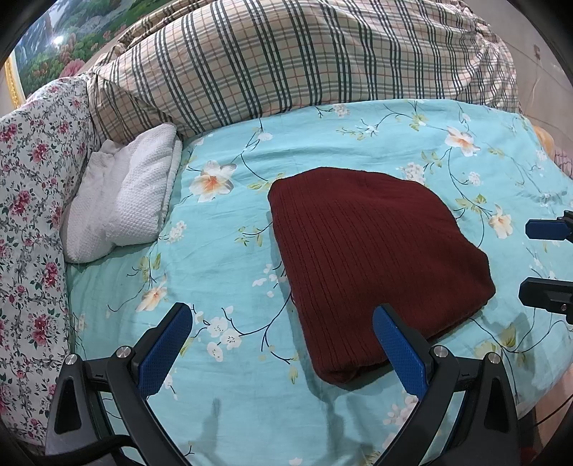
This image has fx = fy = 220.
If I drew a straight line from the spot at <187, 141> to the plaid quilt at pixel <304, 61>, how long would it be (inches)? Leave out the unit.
15.9
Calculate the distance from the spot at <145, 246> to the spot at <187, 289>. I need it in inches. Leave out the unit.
6.6
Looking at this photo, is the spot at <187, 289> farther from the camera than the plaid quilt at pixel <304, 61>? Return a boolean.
false
